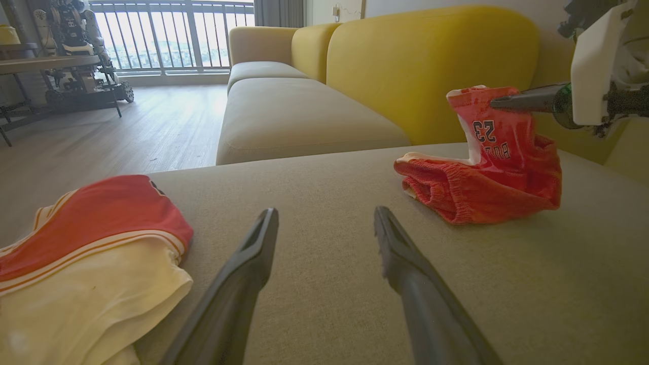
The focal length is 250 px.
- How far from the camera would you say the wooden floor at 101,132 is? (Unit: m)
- 1.694 metres.
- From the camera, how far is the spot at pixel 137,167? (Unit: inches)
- 50.2 inches.
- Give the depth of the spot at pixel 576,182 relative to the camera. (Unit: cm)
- 41.4 centimetres.
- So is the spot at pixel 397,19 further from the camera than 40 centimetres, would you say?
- Yep.
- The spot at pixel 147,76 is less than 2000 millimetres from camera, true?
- Nope.
